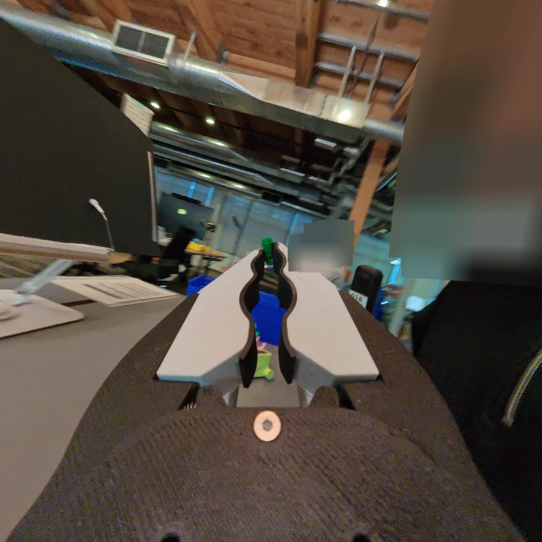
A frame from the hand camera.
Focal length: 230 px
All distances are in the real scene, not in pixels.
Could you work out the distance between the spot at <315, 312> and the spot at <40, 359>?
Roughly 39.1 centimeters.
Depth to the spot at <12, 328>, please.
Close to 33.1 centimeters.
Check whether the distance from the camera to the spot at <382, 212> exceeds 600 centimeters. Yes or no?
no
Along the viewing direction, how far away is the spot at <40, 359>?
Depth: 29.4 centimeters.
